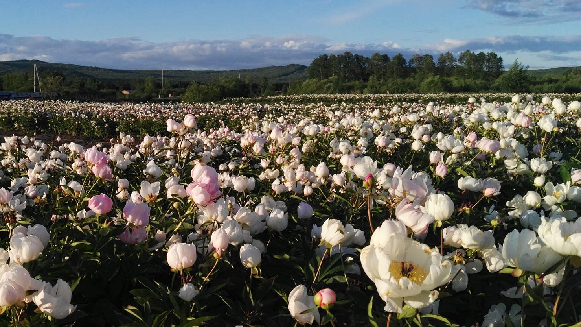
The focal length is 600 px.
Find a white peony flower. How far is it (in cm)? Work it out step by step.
Pixel: (403, 267)
Edges: (372, 237), (436, 299)
Apparent size = √((436 - 372)² + (299 - 237)²) = 89 px
Real size ≈ 11.8 cm
Distance from the camera = focal length × real size / apparent size = 600 × 11.8 / 89 = 79.6 cm
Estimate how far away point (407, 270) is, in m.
0.795
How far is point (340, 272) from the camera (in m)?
1.040
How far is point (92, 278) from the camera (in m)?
1.060
